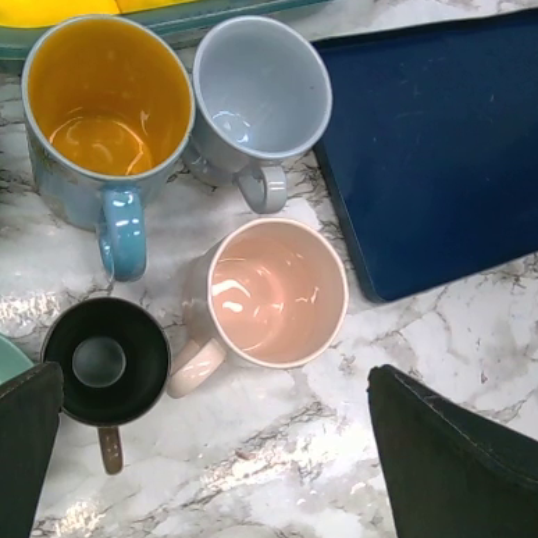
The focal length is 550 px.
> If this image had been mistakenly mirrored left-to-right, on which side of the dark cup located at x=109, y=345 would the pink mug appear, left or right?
left
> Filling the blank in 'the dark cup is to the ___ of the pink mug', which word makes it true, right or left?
left
